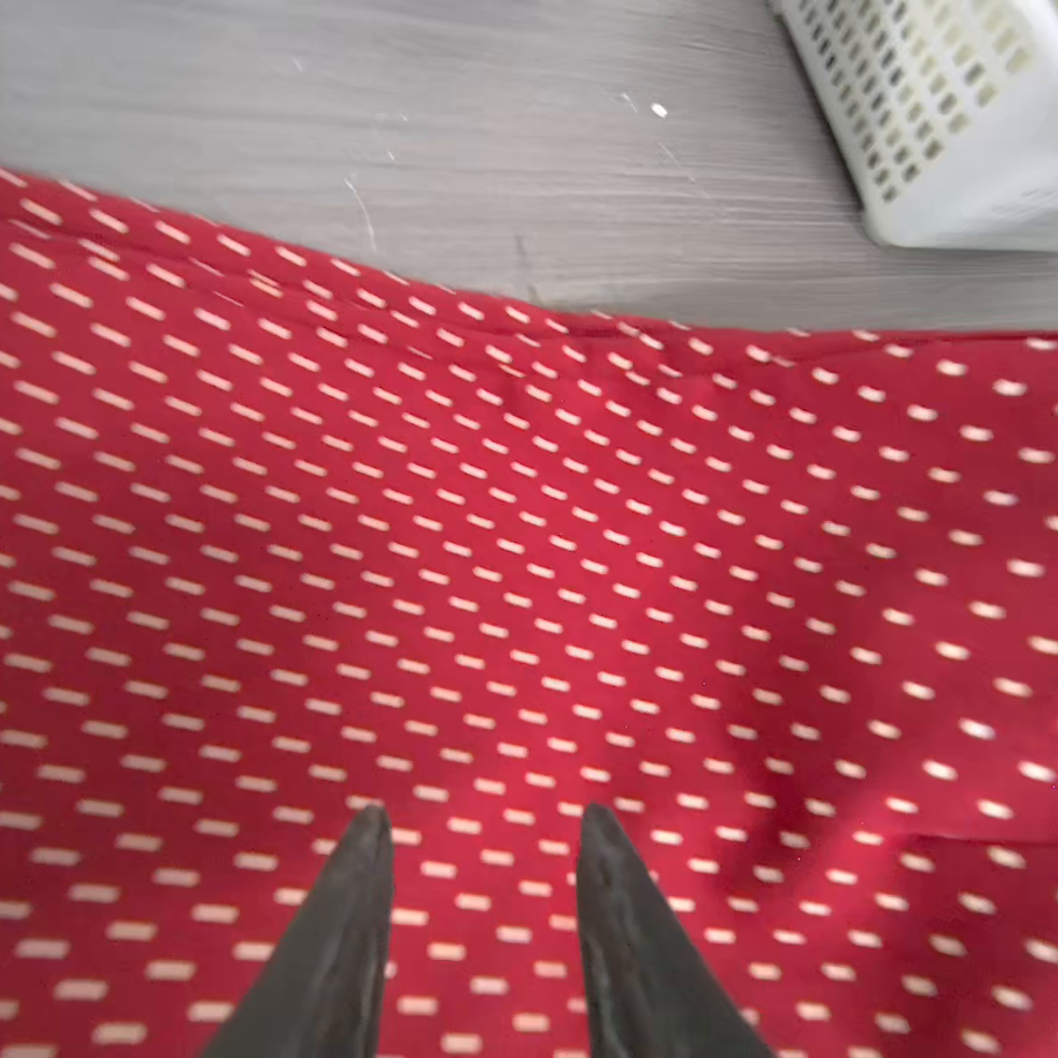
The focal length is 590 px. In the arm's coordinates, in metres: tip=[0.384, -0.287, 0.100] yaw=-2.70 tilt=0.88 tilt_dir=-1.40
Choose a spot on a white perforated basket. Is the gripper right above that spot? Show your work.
White perforated basket: at (994, 148)
Spot straight below the gripper: (384, 811)
Error right in the picture ~ 0.242 m
Error up in the picture ~ 0.243 m
Picture right, in the arm's axes = (cos(yaw), sin(yaw)) = (cos(-2.70), sin(-2.70)) = (-0.904, -0.427)
Picture up, in the arm's axes = (-sin(yaw), cos(yaw)) = (0.427, -0.904)
Move = error right * picture right + error up * picture up = 0.242 * (-0.904, -0.427) + 0.243 * (0.427, -0.904) = (-0.115, -0.323) m
Target = tip + move = (0.384, -0.287) + (-0.115, -0.323) = (0.269, -0.610) m
Distance to move = sqrt((-0.115)**2 + (-0.323)**2) = 0.343 m
Lined up (within 0.02 m)? 0.343 >= 0.02, so no
